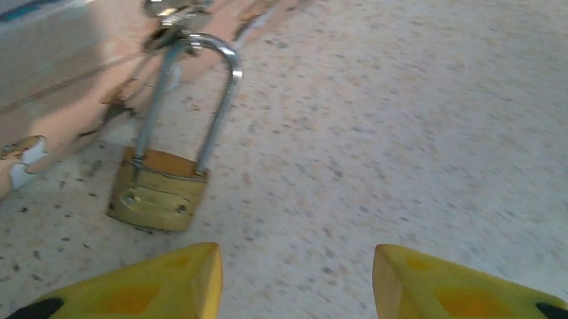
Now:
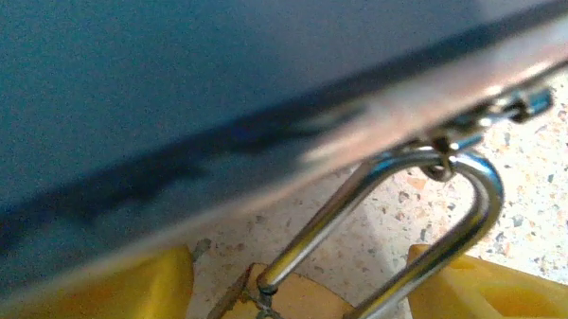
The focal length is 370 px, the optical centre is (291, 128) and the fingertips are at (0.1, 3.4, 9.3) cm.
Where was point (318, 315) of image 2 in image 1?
[175, 167]
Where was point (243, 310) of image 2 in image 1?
[125, 171]
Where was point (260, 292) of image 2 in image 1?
[133, 158]
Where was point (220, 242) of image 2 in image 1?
[107, 160]
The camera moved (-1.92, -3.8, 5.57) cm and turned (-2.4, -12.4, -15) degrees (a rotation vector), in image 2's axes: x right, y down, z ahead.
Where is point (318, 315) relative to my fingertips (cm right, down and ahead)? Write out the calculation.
In image 1: (175, 167)
Lens distortion: small
Without the rotation = (175, 167) rotated by (2.4, 12.4, 15) degrees = (254, 130)
Shift in y = 130 − 315 = -185 px
Pixels from centre = 130 − 128 = 2 px
Depth = (focal length × move down − pixels from centre × move ahead) / shift = (370 × (-3.8) − 2 × 5.57) / (-185) = (-1406 − 11.14) / (-185) = -1417.14 / (-185) = 7.7 cm
Right of the camera = (x − centre x) × depth / focal length = (318 − 291) × 7.7 / 370 = 0.6 cm
Down from the camera = (y − centre y) × depth / focal length = (315 − 128) × 7.7 / 370 = 3.9 cm
Offset = (right, down, depth) − fingertips = (0.6, 3.9, 7.7) − (0.1, 3.4, 9.3) = (0.5, 0.5, -1.6) cm
Would the fingertips close on that exact spot? yes
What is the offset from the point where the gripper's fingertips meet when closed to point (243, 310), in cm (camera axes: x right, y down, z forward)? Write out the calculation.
In image 1: (125, 171)
Lens distortion: small
Without the rotation = (125, 171) rotated by (2.4, 12.4, 15) degrees = (210, 122)
Shift in y = 122 − 310 = -188 px
Pixels from centre = 122 − 128 = -6 px
Depth = (focal length × move down − pixels from centre × move ahead) / shift = (370 × (-3.8) − (-6) × 5.57) / (-188) = (-1406 − (-33.42)) / (-188) = -1372.58 / (-188) = 7.3 cm
Right of the camera = (x − centre x) × depth / focal length = (243 − 291) × 7.3 / 370 = -0.9 cm
Down from the camera = (y − centre y) × depth / focal length = (310 − 128) × 7.3 / 370 = 3.6 cm
Offset = (right, down, depth) − fingertips = (-0.9, 3.6, 7.3) − (0.1, 3.4, 9.3) = (-1.0, 0.2, -2.0) cm
Would the fingertips close on that exact spot? yes
